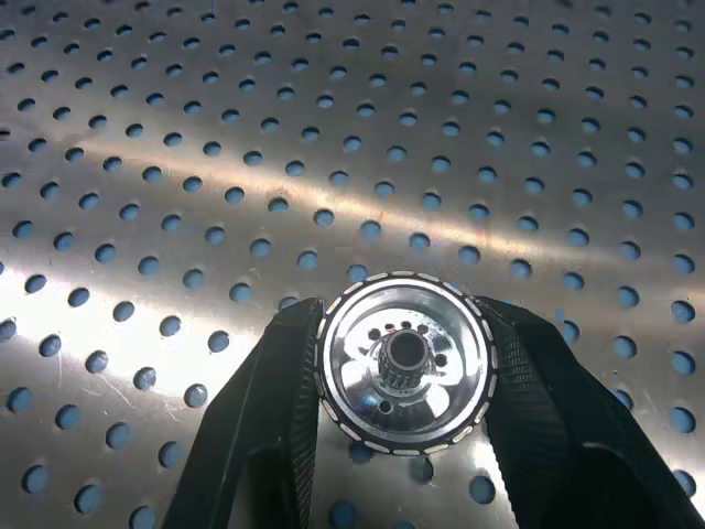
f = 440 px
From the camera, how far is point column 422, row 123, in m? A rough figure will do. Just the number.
0.19
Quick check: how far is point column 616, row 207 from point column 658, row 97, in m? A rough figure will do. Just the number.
0.07
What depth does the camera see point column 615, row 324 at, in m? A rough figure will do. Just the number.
0.15
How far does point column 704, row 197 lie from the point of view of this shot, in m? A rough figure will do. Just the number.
0.17
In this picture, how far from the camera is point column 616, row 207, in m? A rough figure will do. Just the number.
0.17
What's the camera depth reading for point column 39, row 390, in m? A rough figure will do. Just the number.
0.14
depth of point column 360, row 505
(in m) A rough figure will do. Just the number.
0.13
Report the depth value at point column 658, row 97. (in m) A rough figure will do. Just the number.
0.20
